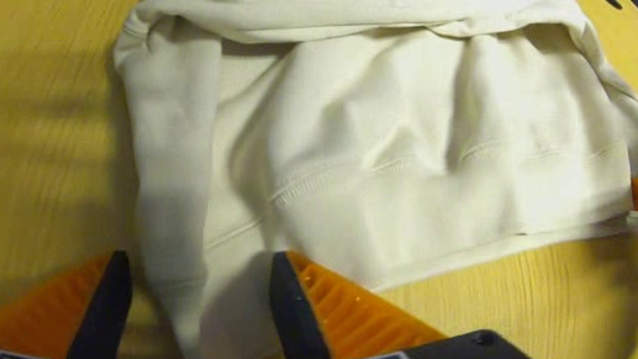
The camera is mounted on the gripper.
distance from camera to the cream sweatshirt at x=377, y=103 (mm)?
198 millimeters
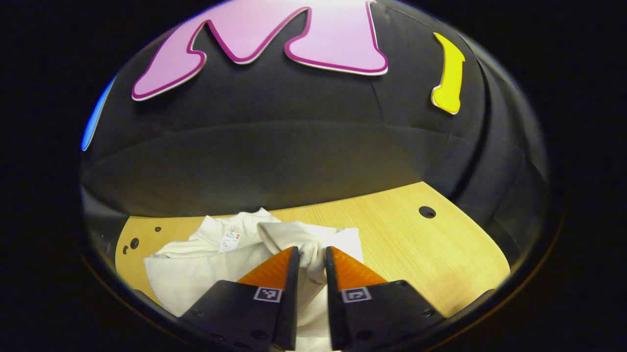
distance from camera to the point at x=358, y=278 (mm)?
74 millimeters
